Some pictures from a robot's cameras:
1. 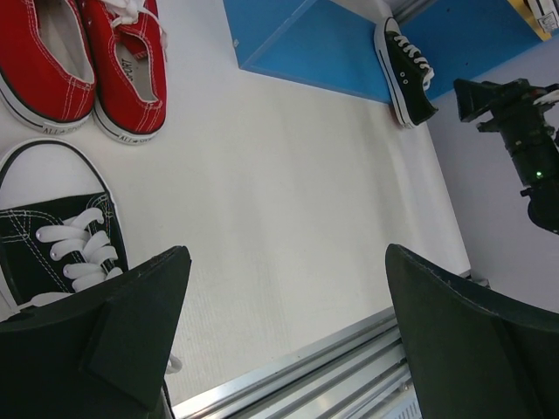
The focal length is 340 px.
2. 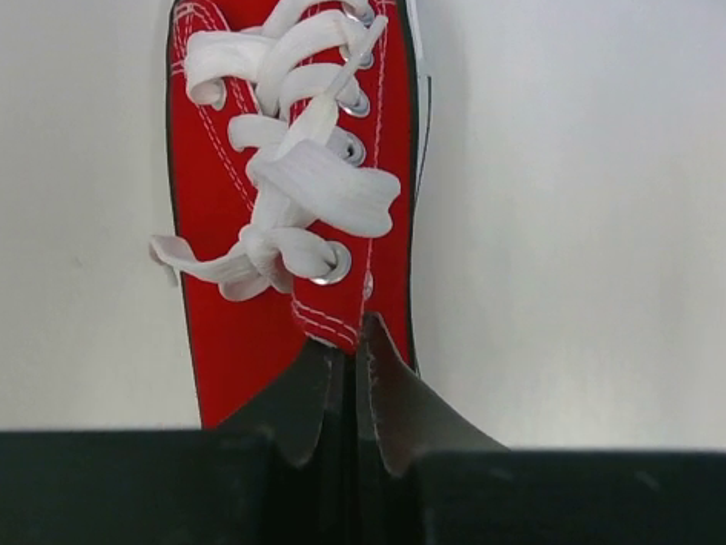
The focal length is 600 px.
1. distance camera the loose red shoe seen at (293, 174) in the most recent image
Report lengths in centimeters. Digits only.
12.2
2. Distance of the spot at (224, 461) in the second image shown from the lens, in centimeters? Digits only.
3.4
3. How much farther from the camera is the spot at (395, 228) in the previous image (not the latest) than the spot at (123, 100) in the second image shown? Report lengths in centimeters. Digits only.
39.0
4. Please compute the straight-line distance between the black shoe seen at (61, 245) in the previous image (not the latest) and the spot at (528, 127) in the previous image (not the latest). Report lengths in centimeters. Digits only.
60.1
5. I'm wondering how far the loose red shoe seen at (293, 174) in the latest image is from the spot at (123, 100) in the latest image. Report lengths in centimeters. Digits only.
13.6
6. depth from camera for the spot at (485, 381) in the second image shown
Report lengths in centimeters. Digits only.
21.9
